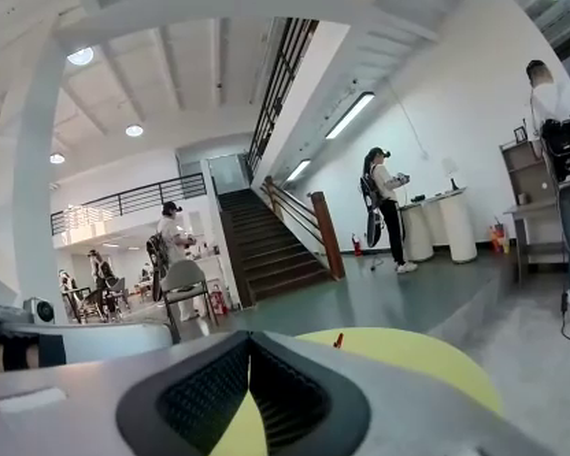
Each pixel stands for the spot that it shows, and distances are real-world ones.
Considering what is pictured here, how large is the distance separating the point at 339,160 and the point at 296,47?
7.456ft

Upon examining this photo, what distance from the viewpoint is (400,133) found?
2.669 m

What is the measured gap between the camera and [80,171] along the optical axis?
4.734 metres

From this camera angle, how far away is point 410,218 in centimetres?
247.3

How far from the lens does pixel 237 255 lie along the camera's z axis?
2.581 m

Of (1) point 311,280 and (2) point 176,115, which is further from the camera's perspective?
(2) point 176,115

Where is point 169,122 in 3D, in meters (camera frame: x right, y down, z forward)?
(-3.858, -3.675, 5.932)

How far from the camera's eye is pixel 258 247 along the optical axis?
357.5cm

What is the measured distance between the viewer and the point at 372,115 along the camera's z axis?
3.018m

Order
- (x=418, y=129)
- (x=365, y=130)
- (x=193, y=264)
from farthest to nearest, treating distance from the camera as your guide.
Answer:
1. (x=365, y=130)
2. (x=418, y=129)
3. (x=193, y=264)

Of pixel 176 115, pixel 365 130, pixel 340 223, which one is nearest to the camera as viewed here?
pixel 365 130

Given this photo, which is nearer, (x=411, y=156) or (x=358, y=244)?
(x=411, y=156)

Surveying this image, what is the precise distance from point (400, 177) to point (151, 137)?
7.138 meters

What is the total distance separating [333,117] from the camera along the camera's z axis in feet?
10.938

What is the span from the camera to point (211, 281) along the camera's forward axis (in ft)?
8.347

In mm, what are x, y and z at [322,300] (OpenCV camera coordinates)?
(410, 765, 2128)

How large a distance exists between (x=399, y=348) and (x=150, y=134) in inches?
310.30

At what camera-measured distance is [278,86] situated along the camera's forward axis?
10.875 ft

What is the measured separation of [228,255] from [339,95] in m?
2.777

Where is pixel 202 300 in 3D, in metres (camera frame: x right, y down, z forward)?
(-1.053, 0.946, 2.430)

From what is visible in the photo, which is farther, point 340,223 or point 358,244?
point 340,223

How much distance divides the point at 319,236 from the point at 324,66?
92.33 inches

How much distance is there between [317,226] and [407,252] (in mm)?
1289
